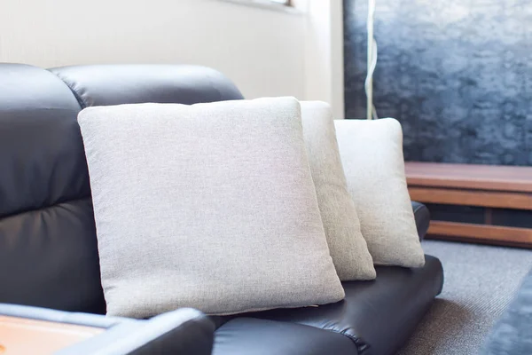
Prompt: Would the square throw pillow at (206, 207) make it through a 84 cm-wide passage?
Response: yes

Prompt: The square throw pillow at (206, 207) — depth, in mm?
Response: Looking through the camera, the square throw pillow at (206, 207) is about 1742 mm away.

